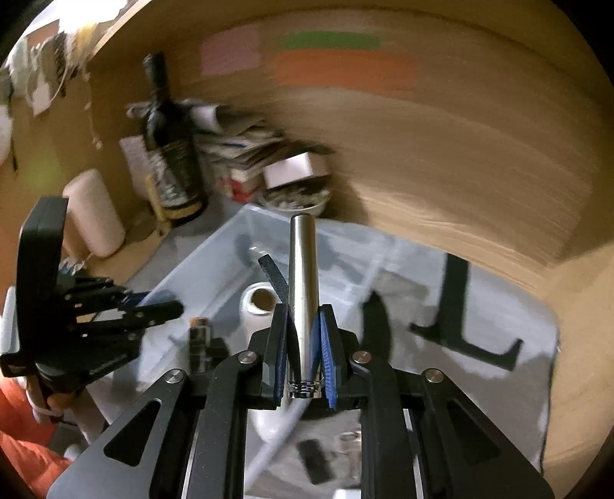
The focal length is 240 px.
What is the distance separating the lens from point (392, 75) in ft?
0.740

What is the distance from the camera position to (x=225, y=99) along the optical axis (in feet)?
1.195

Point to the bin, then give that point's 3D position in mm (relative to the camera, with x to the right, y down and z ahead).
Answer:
[215, 276], at (-97, 25, 255)

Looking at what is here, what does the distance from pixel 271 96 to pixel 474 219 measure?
37.5cm

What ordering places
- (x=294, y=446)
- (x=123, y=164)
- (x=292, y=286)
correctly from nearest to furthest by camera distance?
1. (x=292, y=286)
2. (x=294, y=446)
3. (x=123, y=164)

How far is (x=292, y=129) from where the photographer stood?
352mm

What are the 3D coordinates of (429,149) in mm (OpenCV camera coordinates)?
(175, -144, 267)

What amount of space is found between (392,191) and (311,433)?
333mm

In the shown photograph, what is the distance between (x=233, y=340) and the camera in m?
0.228

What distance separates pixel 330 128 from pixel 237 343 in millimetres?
318

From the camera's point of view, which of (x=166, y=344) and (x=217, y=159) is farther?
(x=217, y=159)

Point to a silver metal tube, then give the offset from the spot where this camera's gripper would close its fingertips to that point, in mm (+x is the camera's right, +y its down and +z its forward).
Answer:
(303, 276), offset (0, -25, -9)

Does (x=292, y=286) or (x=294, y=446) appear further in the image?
(x=294, y=446)

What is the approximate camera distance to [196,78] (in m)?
0.354

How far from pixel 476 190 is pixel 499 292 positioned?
0.147 metres

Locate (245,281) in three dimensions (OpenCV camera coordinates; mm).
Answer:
(-68, 33, 286)

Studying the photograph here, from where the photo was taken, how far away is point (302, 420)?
0.172m

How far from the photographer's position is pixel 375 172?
0.331 metres

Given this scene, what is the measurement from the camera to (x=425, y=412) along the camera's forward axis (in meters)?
0.055
